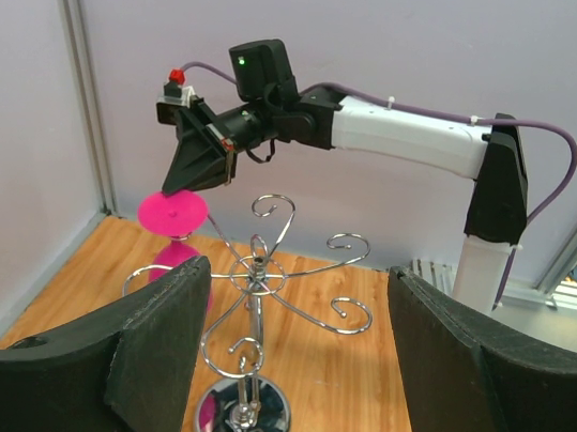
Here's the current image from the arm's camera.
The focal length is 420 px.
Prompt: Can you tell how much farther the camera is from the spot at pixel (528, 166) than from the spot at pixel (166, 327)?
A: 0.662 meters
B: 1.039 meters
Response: A

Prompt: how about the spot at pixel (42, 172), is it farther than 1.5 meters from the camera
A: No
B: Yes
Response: A

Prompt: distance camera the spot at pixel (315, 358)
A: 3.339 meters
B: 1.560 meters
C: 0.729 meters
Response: C

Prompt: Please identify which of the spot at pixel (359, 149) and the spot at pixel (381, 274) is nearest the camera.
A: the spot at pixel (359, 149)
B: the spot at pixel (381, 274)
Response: A

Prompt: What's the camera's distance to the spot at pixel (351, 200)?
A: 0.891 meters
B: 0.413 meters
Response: A

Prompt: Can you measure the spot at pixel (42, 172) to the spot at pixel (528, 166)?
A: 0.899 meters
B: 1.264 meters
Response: A

